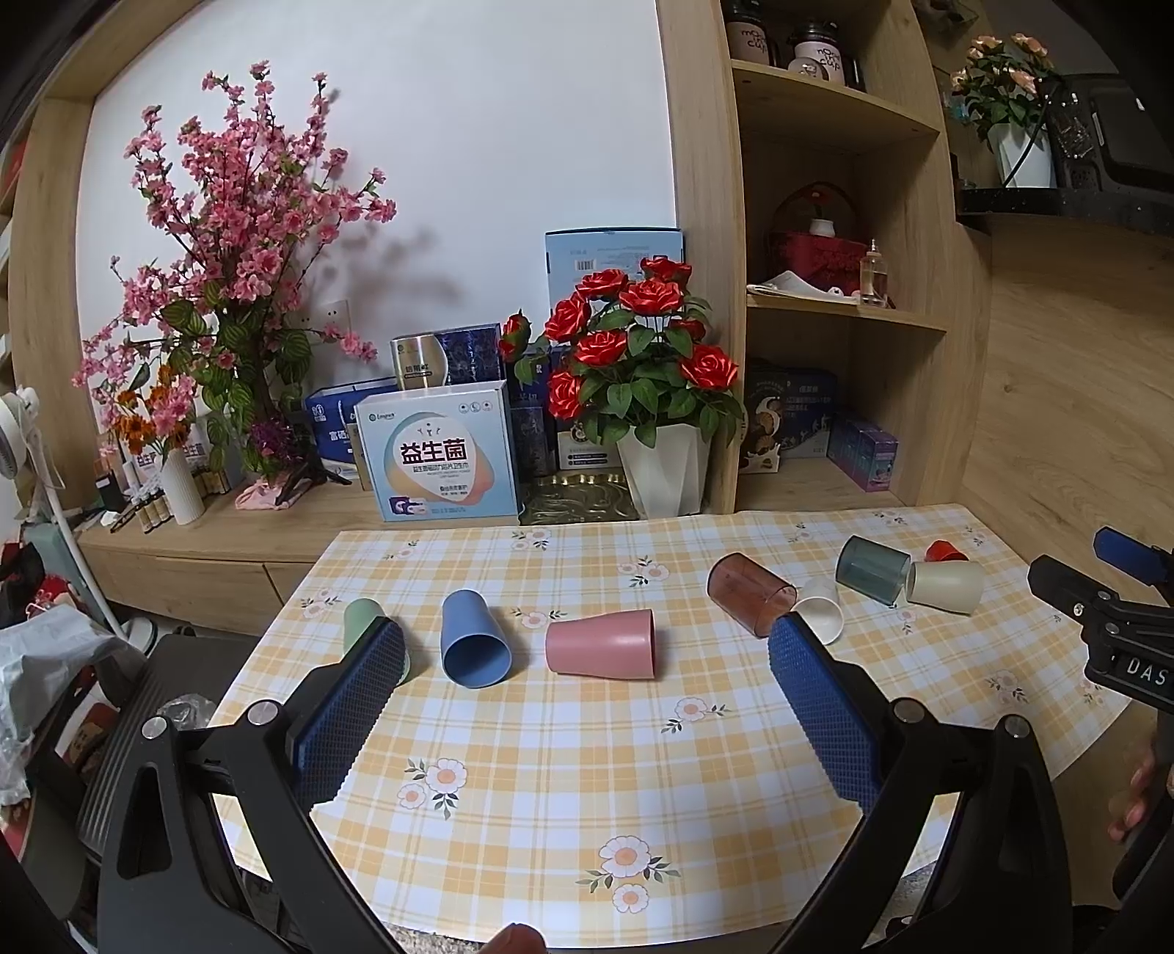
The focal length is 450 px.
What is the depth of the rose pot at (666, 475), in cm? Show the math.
True size ≈ 13.0 cm
Edge pixels: (627, 478), (706, 465)
Size in the image = √((706 - 627)² + (478 - 465)²) = 80 px
Depth = focal length · true size / size in the image = 450 · 13.0 / 80 = 73.1 cm
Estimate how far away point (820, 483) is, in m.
0.85
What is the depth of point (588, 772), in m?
0.34
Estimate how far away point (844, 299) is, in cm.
56.4
